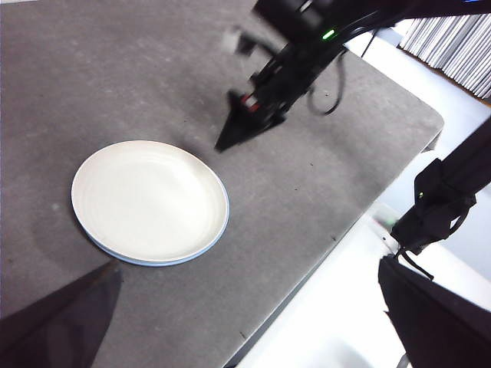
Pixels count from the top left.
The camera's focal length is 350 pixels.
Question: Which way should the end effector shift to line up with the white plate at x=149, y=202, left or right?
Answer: left

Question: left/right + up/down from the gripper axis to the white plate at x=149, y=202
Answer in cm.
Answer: 14.4 cm left, 12.4 cm down

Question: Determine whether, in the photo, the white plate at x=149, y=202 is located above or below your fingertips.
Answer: above

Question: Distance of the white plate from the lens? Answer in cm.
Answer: 48.9 cm

